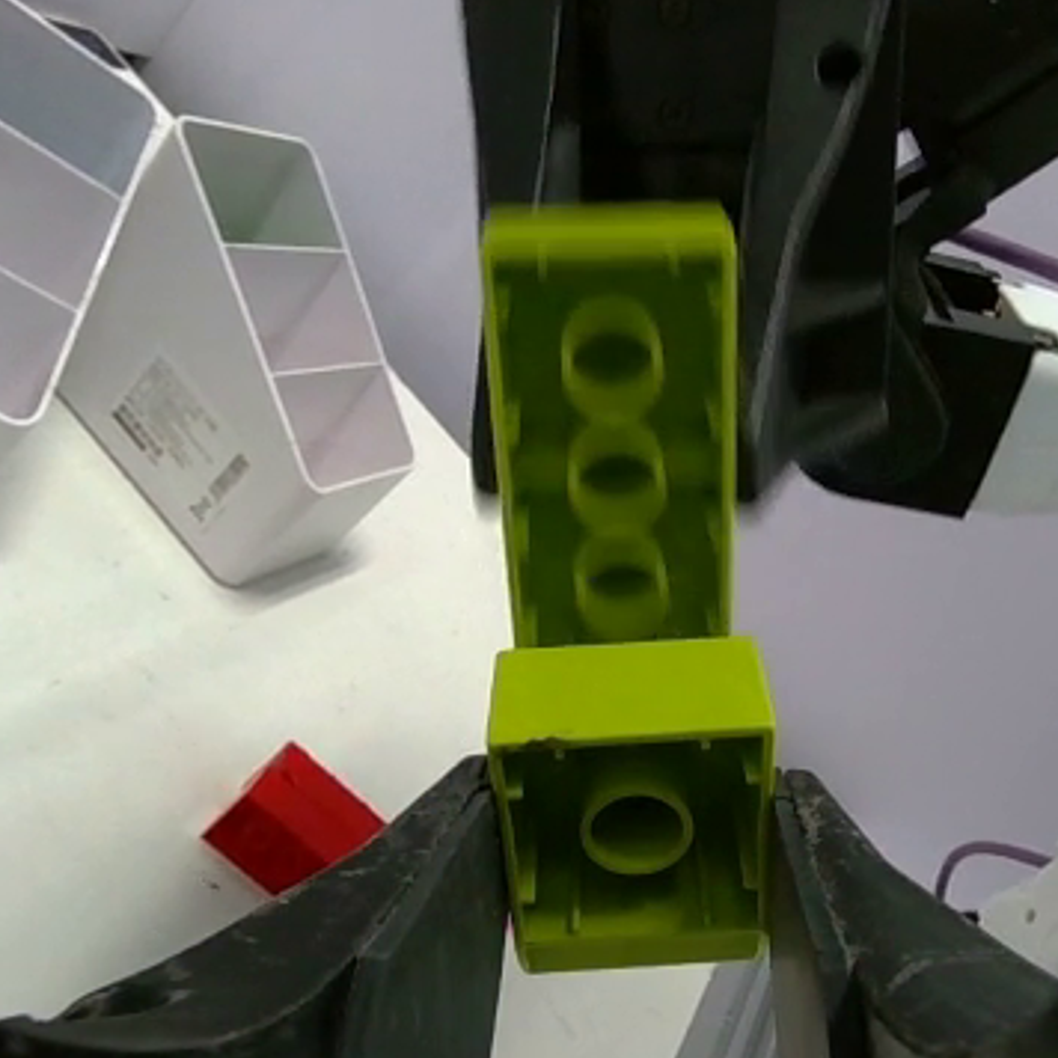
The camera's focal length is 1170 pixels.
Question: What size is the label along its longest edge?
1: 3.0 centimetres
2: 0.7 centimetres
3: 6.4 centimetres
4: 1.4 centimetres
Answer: 3

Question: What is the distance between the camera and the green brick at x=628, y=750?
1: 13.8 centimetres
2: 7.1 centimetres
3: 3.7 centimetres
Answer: 1

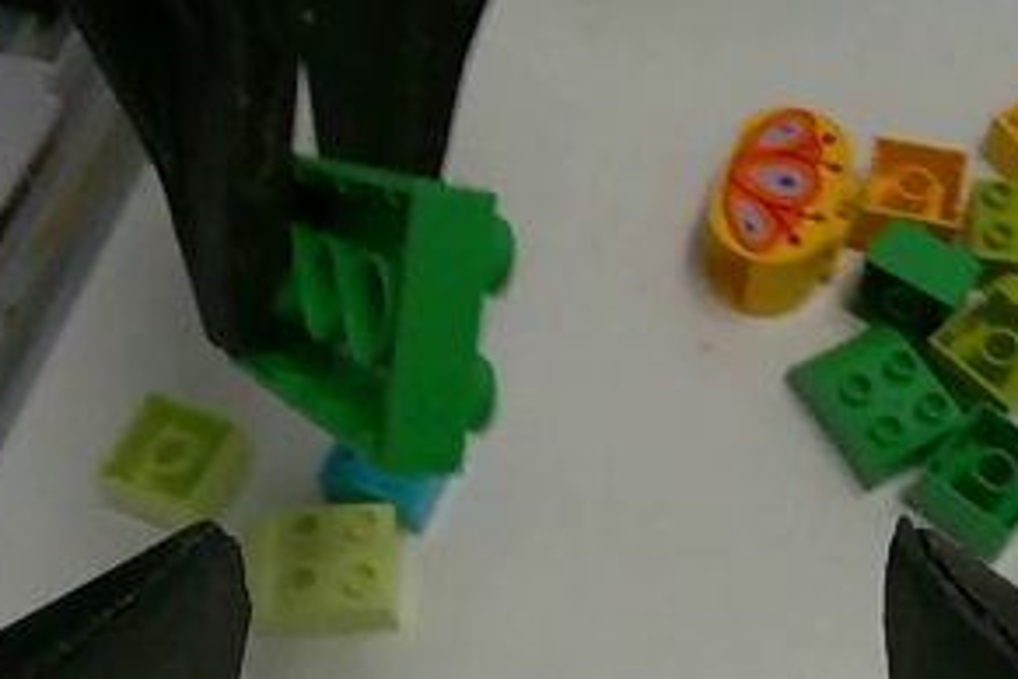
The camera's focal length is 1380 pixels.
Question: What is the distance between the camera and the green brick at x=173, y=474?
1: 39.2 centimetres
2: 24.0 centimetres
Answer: 1

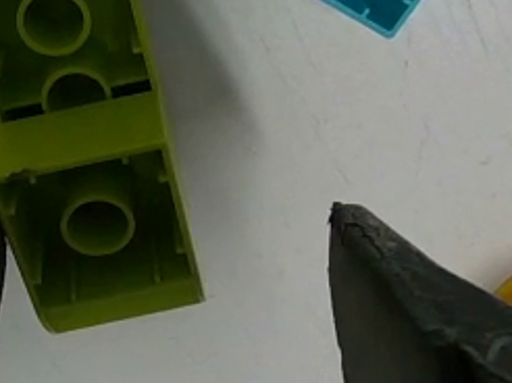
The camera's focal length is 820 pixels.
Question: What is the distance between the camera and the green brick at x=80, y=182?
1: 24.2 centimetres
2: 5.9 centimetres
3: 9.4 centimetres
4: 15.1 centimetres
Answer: 4

